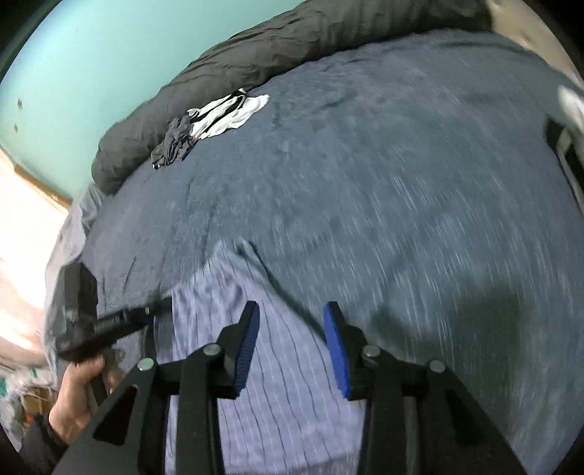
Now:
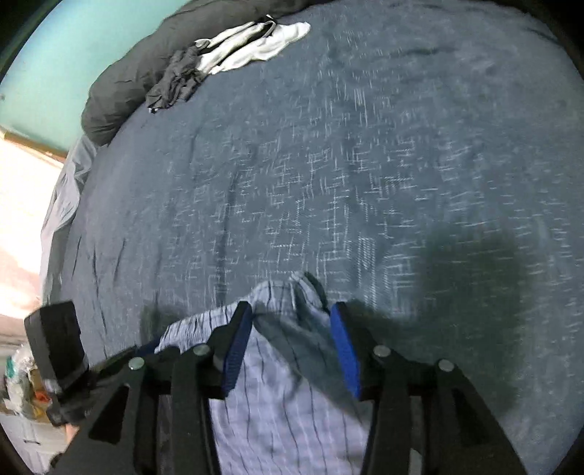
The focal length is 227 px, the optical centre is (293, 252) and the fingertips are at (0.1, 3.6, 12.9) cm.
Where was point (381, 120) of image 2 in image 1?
[295, 157]
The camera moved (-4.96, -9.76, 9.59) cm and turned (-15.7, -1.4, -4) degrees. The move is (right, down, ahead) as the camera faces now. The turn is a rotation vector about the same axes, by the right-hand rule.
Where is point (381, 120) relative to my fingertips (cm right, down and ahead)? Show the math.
In image 1: (295, 157)
Lens distortion: too large to triangulate
Depth ≈ 14.9 cm
Right of the camera ≈ 7.1 cm
Down from the camera ≈ -10.6 cm
Offset = (right, down, depth) − fingertips = (7.1, -10.6, 14.9) − (0.1, 3.6, 12.9) = (7.0, -14.2, 2.0) cm
Is that point where the fingertips would close? no
